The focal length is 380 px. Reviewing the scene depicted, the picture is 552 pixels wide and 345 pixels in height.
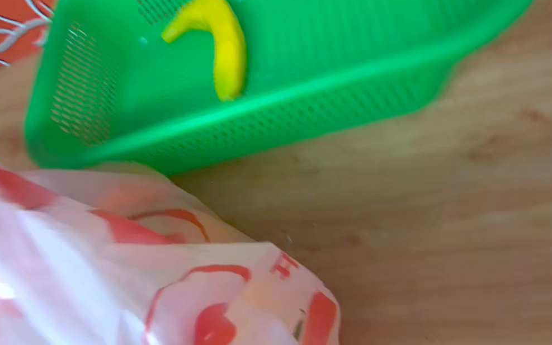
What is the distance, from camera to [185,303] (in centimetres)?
13.4

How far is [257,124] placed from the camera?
28.5cm

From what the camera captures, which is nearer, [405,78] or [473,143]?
[405,78]

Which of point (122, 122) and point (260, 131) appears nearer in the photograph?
point (260, 131)

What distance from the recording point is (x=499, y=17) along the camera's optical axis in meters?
0.23

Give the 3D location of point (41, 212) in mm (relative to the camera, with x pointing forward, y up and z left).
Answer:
(139, -15, 97)

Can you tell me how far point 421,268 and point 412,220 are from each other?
33mm

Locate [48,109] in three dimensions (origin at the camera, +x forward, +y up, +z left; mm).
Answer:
(327, 57, 215)

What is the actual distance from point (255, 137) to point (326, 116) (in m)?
0.05

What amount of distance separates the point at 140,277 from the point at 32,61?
0.58 m

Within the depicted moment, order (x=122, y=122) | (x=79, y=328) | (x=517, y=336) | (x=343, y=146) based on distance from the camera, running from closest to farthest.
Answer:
(x=79, y=328) → (x=517, y=336) → (x=343, y=146) → (x=122, y=122)

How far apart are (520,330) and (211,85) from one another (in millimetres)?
316

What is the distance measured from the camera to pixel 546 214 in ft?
0.89

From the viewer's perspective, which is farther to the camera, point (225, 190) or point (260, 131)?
point (225, 190)

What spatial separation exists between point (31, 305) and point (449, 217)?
0.859ft

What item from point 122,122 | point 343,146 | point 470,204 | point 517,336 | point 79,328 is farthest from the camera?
point 122,122

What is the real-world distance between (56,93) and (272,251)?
290 millimetres

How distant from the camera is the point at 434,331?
250 millimetres

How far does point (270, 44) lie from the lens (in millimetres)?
408

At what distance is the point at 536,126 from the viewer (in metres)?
0.30

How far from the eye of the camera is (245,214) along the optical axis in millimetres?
325

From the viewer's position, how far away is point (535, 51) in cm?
33.0

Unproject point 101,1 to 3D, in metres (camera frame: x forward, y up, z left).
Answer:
(0.421, 0.183, 0.202)
